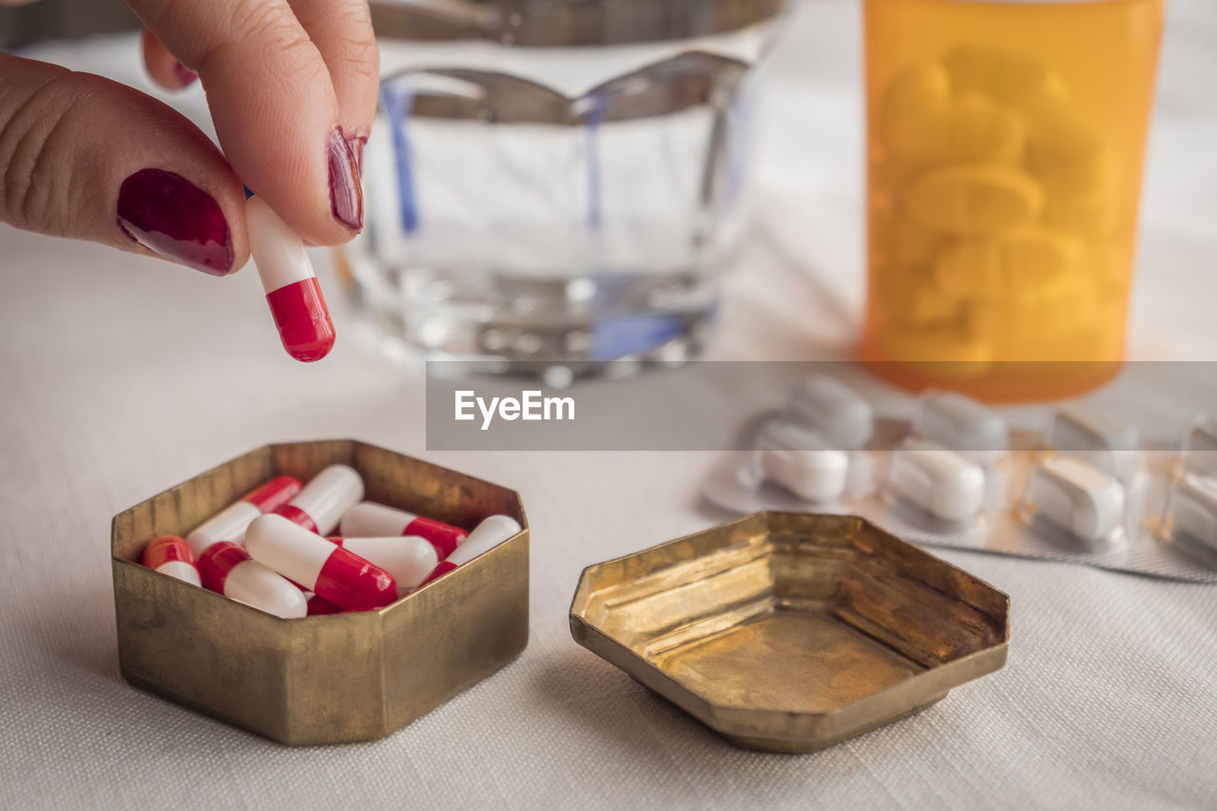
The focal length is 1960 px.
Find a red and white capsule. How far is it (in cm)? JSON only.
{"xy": [289, 284], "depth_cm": 20.3}
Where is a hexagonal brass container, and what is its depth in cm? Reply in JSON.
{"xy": [794, 626], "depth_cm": 21.5}
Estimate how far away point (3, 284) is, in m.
0.32
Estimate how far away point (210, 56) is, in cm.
20.1
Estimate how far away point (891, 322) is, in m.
0.28
